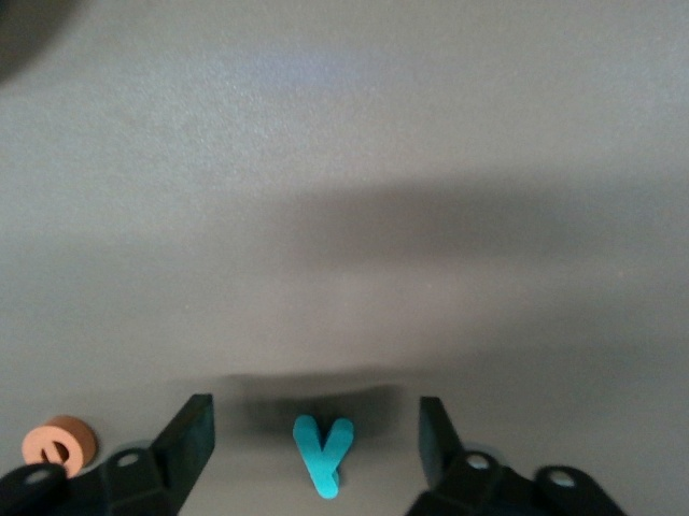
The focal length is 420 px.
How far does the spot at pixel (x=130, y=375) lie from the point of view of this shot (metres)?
0.169 m
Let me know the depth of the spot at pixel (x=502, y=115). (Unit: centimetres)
14.3 cm
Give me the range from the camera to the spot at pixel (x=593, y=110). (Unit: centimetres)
14.1 cm
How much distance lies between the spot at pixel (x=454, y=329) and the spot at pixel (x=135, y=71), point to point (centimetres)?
15.0 cm
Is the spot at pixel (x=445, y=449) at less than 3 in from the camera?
no
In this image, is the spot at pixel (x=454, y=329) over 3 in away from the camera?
yes
